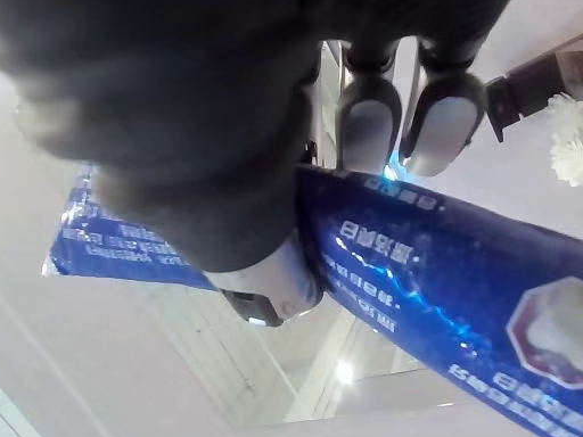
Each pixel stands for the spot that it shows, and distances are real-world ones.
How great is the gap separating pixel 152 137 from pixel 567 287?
8.1 centimetres

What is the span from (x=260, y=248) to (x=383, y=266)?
0.031 meters

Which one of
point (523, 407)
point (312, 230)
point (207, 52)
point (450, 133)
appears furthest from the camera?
point (450, 133)

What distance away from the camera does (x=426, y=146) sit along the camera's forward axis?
0.391ft

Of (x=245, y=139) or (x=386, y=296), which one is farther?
(x=386, y=296)

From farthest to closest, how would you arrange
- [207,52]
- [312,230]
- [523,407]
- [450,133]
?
1. [450,133]
2. [312,230]
3. [523,407]
4. [207,52]

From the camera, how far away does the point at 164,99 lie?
4.7 centimetres

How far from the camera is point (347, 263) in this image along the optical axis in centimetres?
8.7

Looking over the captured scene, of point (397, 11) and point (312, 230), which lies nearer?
point (397, 11)

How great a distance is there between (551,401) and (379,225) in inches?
1.95

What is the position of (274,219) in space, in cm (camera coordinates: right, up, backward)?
(-0.3, 0.0, -7.4)

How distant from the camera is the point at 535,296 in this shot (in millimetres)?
68

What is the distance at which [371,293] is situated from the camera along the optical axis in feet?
0.277

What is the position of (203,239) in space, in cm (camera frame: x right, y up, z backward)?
(-1.8, -0.4, -6.9)

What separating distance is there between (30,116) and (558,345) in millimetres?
99

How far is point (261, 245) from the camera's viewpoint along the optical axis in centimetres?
7.6

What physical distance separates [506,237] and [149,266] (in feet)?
0.337

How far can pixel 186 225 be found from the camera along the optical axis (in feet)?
0.213

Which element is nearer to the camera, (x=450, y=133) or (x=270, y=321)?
(x=270, y=321)

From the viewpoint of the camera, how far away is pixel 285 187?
0.232ft

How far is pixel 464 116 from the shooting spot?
10.9 centimetres

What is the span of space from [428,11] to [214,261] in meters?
0.065

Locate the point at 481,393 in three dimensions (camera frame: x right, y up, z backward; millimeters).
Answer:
(42, -39, -73)
